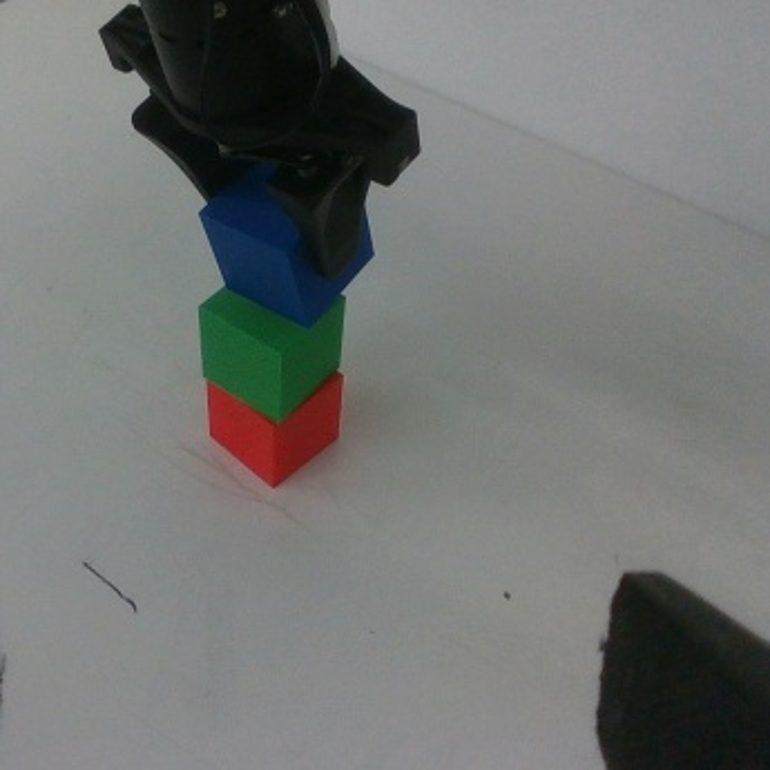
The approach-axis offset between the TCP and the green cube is 12.9 in.
